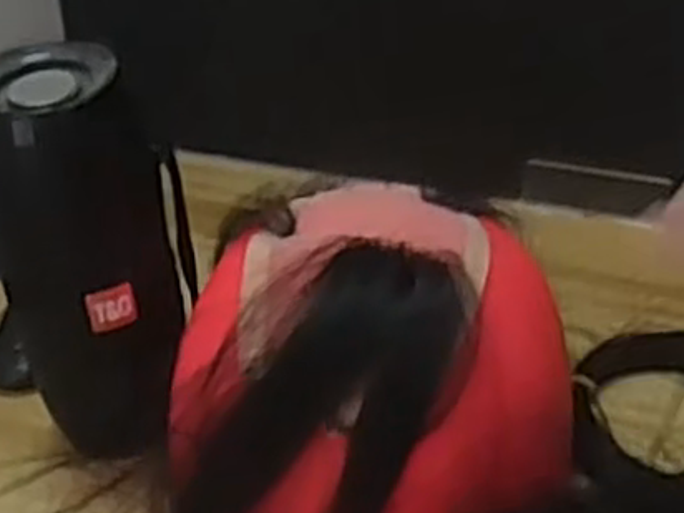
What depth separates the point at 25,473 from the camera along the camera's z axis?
50.7 cm

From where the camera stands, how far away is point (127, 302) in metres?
0.464

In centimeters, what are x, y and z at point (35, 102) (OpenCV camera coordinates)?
(-11.6, -5.9, 43.9)

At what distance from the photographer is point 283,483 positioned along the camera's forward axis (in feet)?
1.286

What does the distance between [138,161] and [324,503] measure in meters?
0.167

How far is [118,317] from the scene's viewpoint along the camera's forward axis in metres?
0.464

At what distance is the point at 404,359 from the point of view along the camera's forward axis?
0.402 m

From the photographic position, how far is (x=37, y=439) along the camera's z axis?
1.734 ft

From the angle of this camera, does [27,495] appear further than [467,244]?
Yes

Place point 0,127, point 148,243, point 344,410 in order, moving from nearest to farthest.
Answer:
point 344,410
point 0,127
point 148,243

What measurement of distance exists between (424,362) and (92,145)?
0.534 feet

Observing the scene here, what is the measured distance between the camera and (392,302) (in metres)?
0.407

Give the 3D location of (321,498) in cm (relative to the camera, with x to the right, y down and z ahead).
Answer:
(-0.7, 8.3, 39.5)

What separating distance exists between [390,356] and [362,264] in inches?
1.32

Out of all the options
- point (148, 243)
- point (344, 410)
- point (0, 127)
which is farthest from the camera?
point (148, 243)

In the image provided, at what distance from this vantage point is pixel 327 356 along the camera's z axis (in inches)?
15.54

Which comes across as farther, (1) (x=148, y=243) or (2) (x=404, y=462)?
(1) (x=148, y=243)

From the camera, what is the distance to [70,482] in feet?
1.648

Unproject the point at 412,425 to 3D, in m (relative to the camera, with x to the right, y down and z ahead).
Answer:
(0.024, 0.059, 0.402)

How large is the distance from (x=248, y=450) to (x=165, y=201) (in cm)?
14.3

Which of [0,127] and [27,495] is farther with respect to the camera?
[27,495]

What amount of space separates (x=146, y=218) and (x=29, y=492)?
0.132 meters
